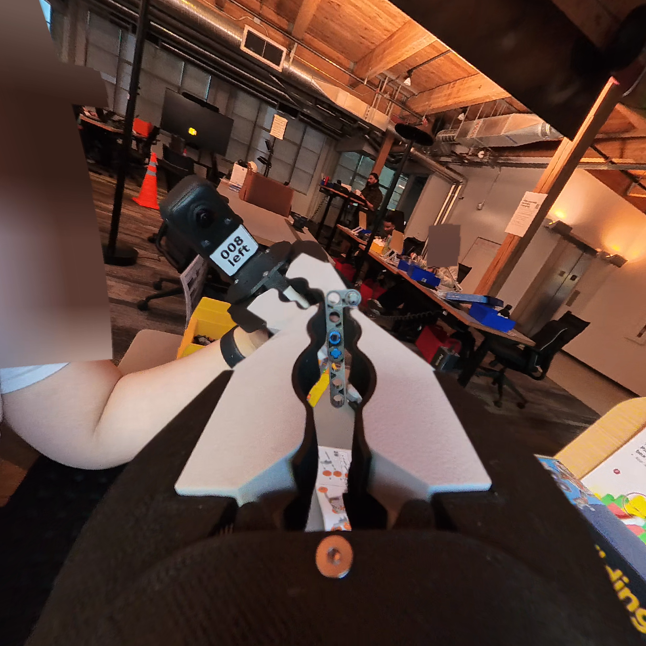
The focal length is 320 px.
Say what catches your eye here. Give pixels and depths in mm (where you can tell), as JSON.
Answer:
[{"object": "kit box", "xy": [639, 563], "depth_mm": 259}, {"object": "white short sleeve", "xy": [29, 372]}]

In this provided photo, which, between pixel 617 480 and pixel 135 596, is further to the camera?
pixel 617 480

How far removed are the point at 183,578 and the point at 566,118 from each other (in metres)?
3.97

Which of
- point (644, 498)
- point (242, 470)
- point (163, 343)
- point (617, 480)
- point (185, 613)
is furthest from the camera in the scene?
point (163, 343)

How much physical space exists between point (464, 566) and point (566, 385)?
18.997 feet

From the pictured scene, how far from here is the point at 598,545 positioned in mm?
277

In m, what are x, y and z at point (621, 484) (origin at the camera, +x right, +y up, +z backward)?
(0.370, -0.201, -0.365)

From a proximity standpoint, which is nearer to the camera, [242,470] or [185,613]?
[185,613]

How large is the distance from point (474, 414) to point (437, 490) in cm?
2.4

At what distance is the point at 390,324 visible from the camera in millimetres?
3926

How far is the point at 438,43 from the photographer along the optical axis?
176.54 inches

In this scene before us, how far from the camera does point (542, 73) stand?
2588 mm

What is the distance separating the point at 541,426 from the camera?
2.85 meters

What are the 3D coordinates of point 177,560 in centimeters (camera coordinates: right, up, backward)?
(-2.2, -3.7, -5.0)

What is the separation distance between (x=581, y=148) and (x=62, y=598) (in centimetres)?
419.8

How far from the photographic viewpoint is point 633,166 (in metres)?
4.03

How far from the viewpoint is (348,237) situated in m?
4.83

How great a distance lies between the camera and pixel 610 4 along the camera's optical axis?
2489 mm
